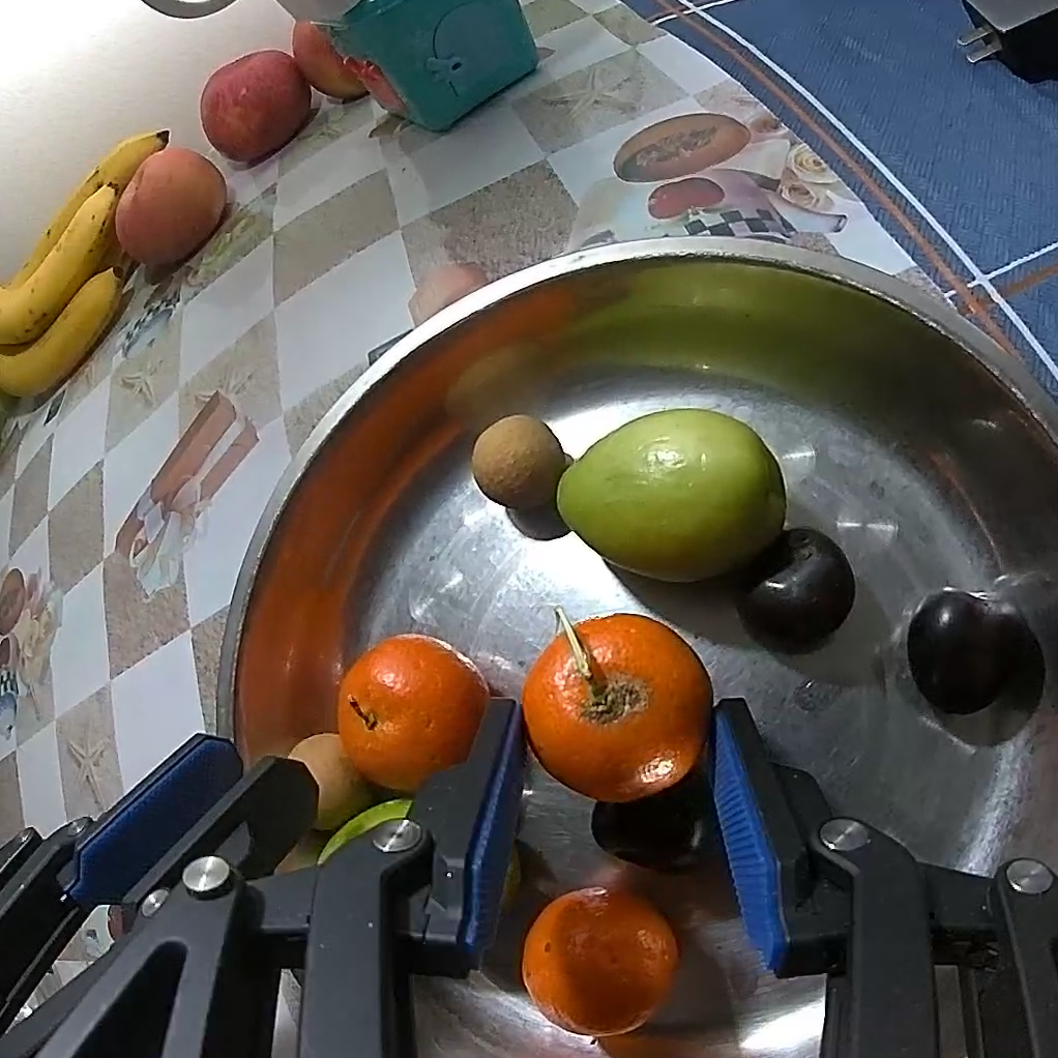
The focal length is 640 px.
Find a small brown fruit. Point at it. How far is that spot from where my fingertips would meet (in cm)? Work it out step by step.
Where the fingertips would meet: at (614, 730), depth ≈ 12.9 cm
Small brown fruit: at (518, 462), depth ≈ 16.3 cm
Ahead = object depth - fingertip depth = 16.3 - 12.9 = 3.4 cm
Right of the fingertips ≈ -2.5 cm
Down from the fingertips ≈ -6.1 cm
Distance = √(ahead² + right² + down²) = √(3.4² + (-2.5)² + (-6.1)²) = 7.4 cm
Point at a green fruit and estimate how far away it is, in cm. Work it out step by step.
Position in the image: (678, 494)
Edges: (600, 555), (758, 437)
Span in the image = √((758 - 600)² + (555 - 437)²) = 197 px
Actual span ≈ 4.4 cm
Distance = focal length · actual span / span in the image = 640 · 4.4 / 197 = 14.3 cm
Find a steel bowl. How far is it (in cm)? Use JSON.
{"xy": [914, 438], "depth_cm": 14.8}
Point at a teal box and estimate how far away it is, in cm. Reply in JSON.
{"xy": [437, 36], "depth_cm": 20.3}
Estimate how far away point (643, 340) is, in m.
0.17
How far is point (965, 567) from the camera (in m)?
0.14
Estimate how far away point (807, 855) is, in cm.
7.6
